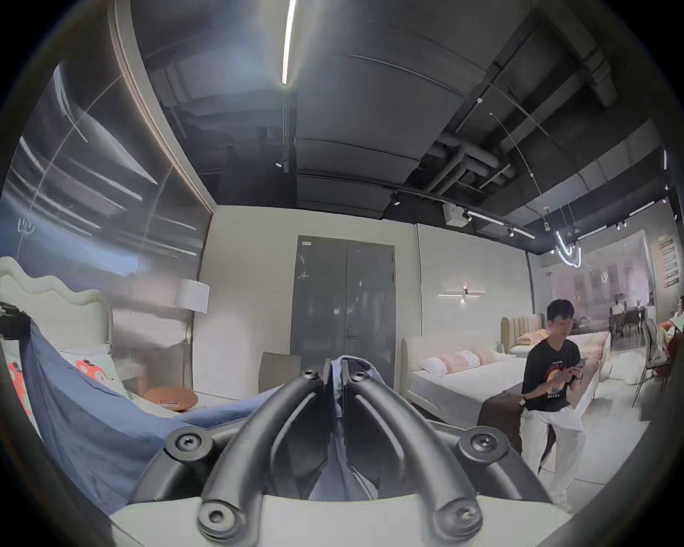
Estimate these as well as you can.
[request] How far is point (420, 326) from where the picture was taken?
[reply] It's roughly 283.0 cm from the lens.
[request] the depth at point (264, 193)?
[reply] 284.2 cm or so.
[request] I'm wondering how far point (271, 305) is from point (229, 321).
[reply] Around 60.9 cm, point to point.
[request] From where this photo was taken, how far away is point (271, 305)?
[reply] Roughly 249.5 cm from the viewpoint.
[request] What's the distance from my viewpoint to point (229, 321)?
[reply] It's about 232.0 cm away.
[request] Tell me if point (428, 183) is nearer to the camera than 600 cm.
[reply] yes
